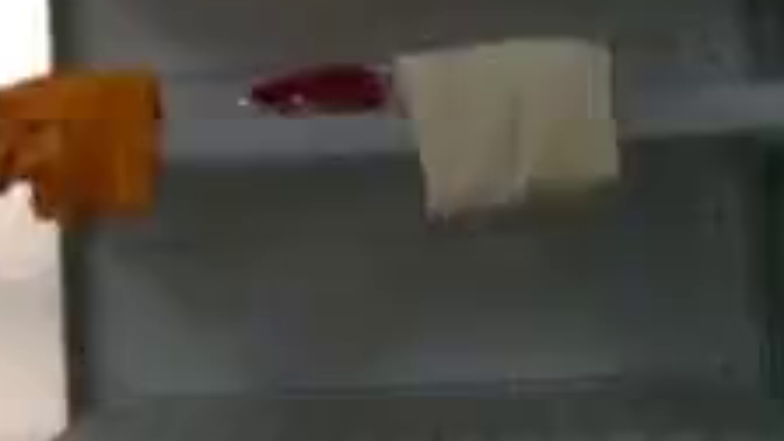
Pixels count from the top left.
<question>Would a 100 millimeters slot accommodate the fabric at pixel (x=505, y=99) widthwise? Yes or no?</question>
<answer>no</answer>
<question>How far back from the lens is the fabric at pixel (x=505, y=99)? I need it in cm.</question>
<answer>approximately 111.5 centimeters</answer>
